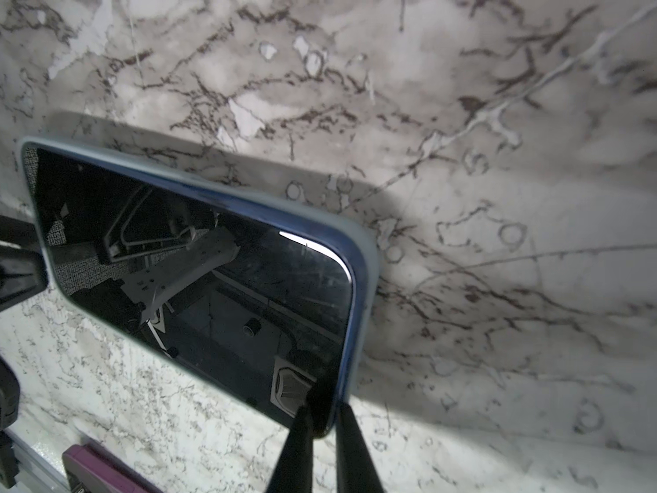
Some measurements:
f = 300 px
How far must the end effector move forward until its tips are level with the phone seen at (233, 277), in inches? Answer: about 1.0 in
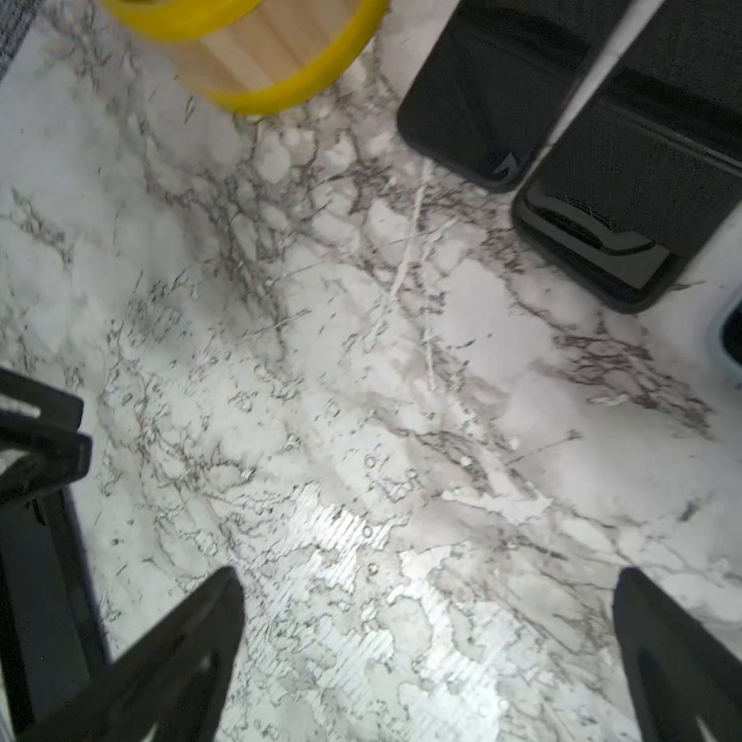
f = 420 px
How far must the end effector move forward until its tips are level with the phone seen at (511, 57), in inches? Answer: about 6.7 in
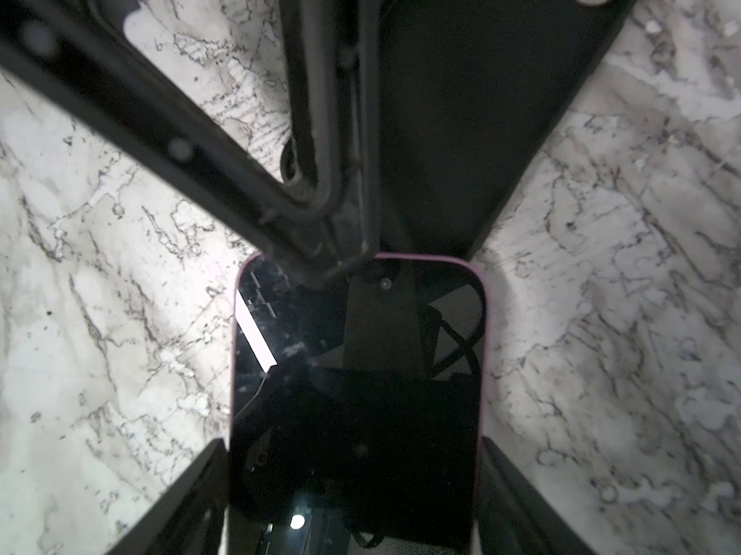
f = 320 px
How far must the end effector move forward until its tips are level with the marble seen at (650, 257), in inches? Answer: about 1.3 in
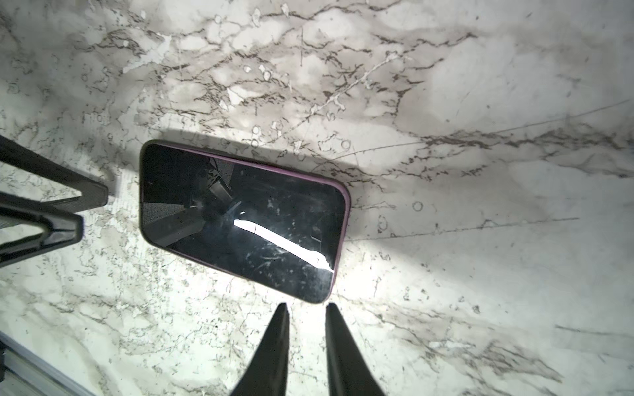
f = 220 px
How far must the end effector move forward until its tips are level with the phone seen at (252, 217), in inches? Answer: about 2.3 in
